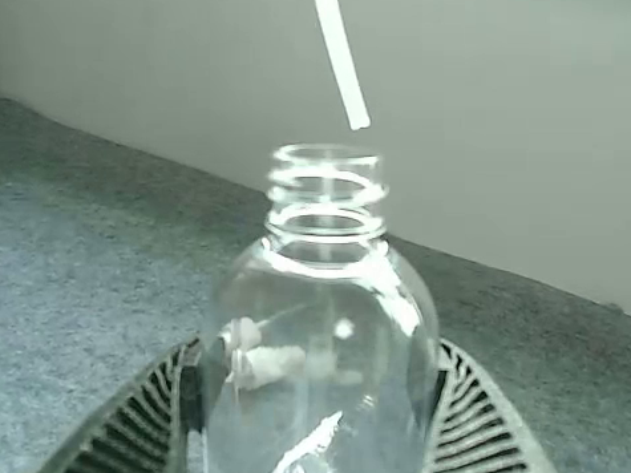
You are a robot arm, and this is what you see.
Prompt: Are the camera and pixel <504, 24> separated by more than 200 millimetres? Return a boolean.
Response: true

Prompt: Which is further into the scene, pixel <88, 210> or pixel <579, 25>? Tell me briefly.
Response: Of pixel <88, 210> and pixel <579, 25>, the one with the larger depth is pixel <88, 210>.

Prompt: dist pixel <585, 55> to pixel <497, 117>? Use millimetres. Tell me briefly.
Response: The segment joining pixel <585, 55> and pixel <497, 117> has a length of 69 millimetres.

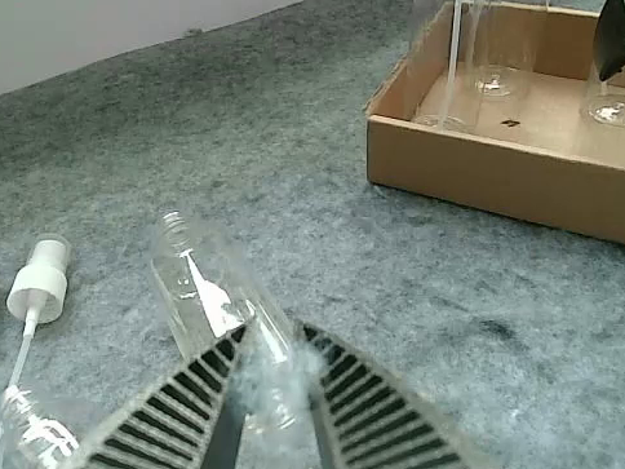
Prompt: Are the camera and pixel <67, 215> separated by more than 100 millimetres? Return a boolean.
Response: true

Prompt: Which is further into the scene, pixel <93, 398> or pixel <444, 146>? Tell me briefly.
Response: Of pixel <93, 398> and pixel <444, 146>, the one with the larger depth is pixel <444, 146>.

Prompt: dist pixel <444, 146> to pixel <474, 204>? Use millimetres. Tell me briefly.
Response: The segment joining pixel <444, 146> and pixel <474, 204> has a length of 36 millimetres.

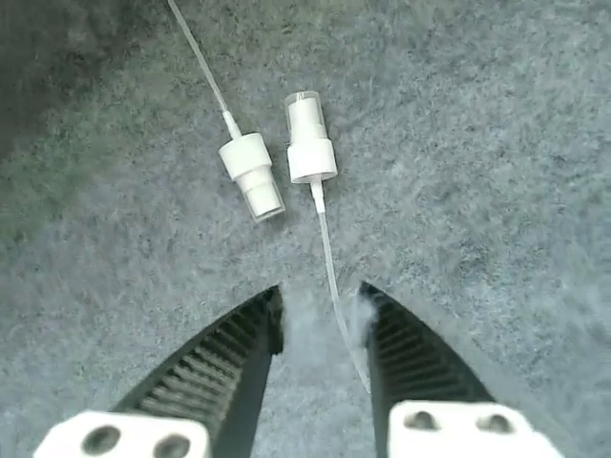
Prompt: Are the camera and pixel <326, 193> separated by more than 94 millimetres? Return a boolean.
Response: true

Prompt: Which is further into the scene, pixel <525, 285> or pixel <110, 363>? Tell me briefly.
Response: Of pixel <525, 285> and pixel <110, 363>, the one with the larger depth is pixel <110, 363>.

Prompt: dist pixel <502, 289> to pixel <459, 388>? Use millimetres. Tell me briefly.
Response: The segment joining pixel <502, 289> and pixel <459, 388> has a length of 131 millimetres.

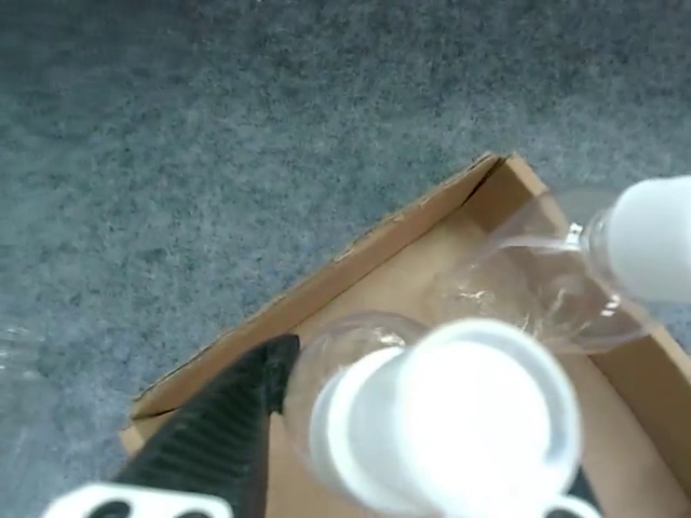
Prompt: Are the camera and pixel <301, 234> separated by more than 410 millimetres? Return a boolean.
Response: false

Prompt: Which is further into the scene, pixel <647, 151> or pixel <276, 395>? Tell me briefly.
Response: Of pixel <647, 151> and pixel <276, 395>, the one with the larger depth is pixel <647, 151>.

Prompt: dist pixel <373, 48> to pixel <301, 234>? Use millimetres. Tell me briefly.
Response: The segment joining pixel <373, 48> and pixel <301, 234> has a length of 91 millimetres.

